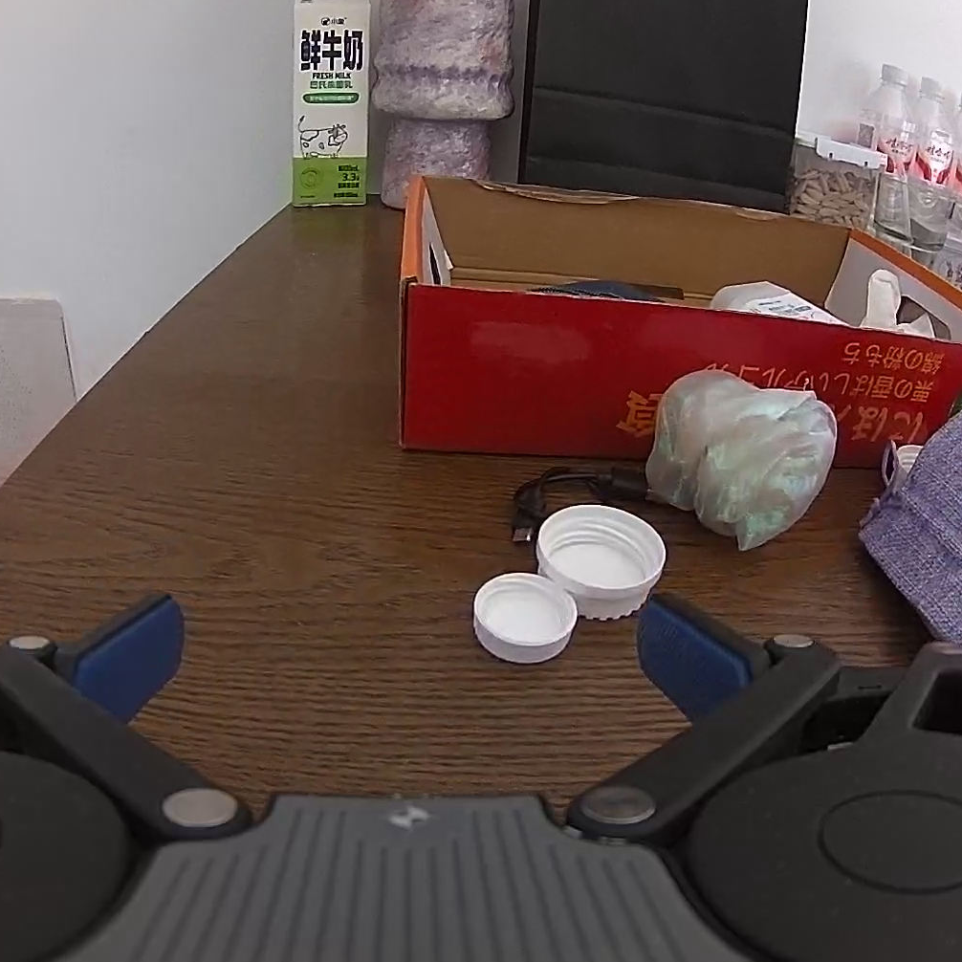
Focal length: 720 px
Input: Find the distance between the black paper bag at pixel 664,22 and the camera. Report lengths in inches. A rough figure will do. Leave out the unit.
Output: 21
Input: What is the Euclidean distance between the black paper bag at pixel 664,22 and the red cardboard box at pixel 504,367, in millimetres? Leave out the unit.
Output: 481
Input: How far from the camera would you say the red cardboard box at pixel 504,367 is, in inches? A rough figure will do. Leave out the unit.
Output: 10
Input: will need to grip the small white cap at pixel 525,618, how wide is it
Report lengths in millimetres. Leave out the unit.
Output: 30
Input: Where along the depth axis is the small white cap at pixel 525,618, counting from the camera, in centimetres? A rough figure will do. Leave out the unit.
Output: 20
